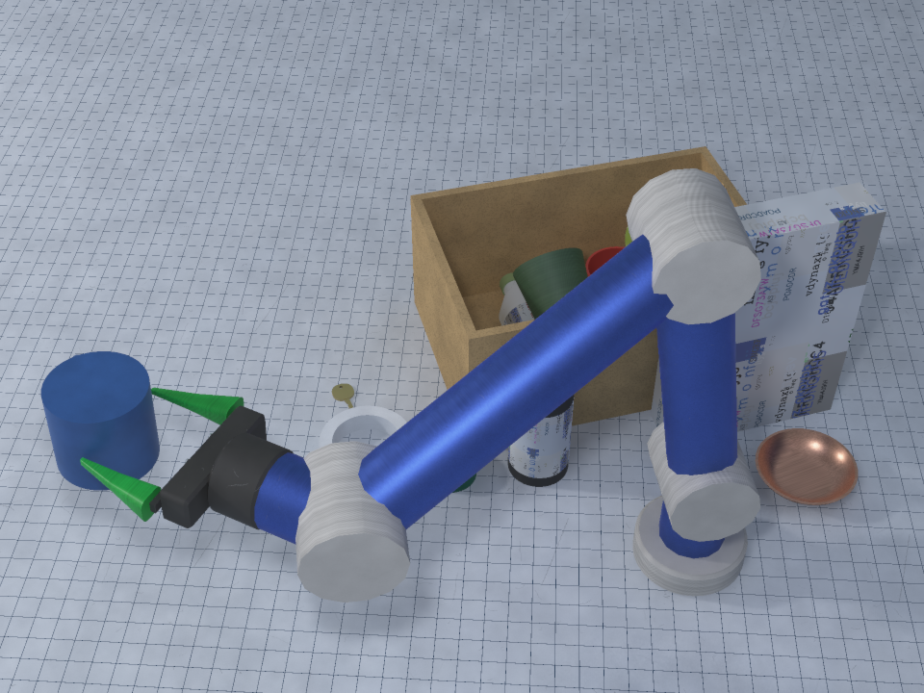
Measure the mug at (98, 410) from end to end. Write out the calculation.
Actual span ≈ 10.5 cm
Edge pixels: (89, 352), (108, 468)
Apparent span = √((108 - 89)² + (468 - 352)²) = 118 px
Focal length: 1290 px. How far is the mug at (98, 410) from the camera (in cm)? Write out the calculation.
Depth = focal length · actual span / apparent span = 1290 · 10.5 / 118 = 114.8 cm
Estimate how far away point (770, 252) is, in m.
1.302
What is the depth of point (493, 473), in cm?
144.6
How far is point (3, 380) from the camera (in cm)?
155.4
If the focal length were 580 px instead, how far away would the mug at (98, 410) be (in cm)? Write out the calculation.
Depth = focal length · actual span / apparent span = 580 · 10.5 / 118 = 51.6 cm
